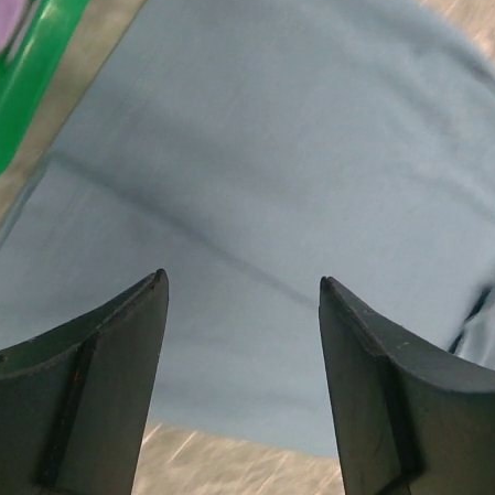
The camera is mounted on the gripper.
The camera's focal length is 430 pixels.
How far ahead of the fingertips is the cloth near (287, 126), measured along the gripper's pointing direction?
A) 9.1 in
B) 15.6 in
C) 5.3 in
C
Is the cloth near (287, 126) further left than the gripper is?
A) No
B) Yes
A
